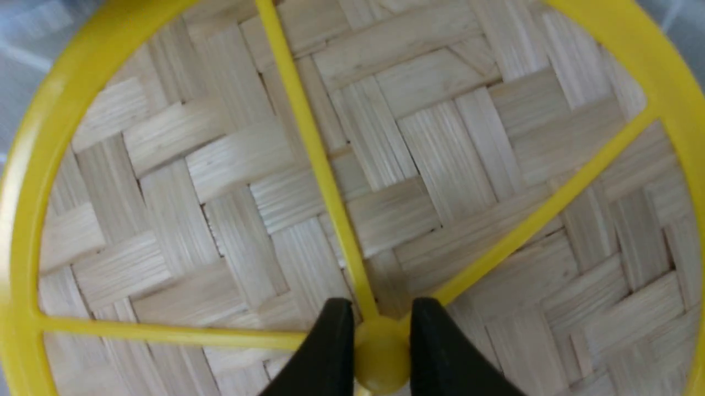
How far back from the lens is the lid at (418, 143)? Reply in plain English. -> Measured from the camera, the lid at (418, 143) is 0.126 m away.
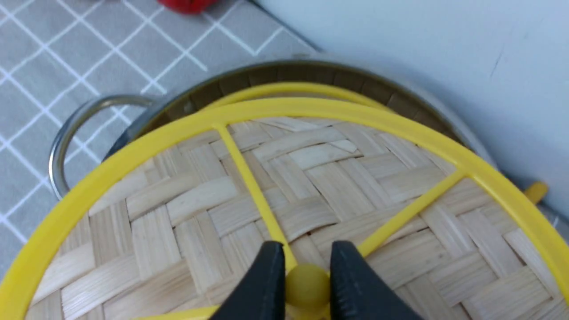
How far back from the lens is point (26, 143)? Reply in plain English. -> Measured from the camera, point (26, 143) is 0.330 m away.
